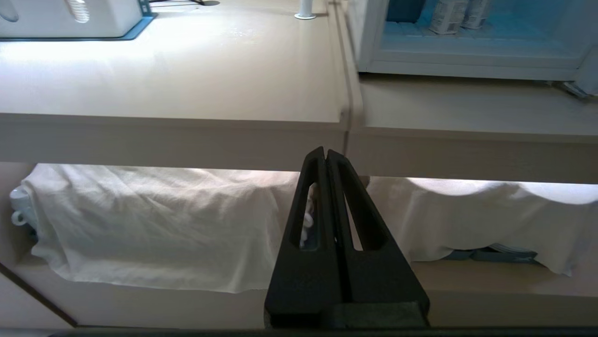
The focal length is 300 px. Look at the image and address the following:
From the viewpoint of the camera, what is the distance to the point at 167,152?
0.476 m

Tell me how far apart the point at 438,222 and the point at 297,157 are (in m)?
0.445

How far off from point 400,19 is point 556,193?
1.676ft

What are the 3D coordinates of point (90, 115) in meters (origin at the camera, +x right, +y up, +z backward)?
(-0.298, 0.083, -0.435)

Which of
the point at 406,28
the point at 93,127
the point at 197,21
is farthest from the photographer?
the point at 197,21

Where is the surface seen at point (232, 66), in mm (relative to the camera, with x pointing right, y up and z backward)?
(-123, 195, -559)

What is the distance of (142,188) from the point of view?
76.6cm

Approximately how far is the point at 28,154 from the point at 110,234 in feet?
1.193

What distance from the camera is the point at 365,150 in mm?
460

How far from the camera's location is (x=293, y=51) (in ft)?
2.014

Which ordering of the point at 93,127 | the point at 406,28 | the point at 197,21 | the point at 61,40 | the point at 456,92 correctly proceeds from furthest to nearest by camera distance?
the point at 197,21 > the point at 61,40 > the point at 406,28 > the point at 456,92 > the point at 93,127

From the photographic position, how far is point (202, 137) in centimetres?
45.4

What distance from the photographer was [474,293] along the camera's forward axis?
0.778 meters

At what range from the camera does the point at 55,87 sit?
0.495m

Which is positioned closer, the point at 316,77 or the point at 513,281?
the point at 316,77

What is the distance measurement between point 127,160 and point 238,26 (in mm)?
423

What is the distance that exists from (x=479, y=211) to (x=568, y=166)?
0.269 m

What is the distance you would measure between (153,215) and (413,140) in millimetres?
634

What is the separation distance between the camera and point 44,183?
76.8cm

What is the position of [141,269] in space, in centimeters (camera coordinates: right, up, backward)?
(-41.1, -24.9, -79.2)

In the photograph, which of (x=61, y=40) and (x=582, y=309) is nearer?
(x=61, y=40)

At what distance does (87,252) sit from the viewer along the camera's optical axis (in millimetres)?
807

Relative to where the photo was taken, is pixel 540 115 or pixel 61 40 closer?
pixel 540 115
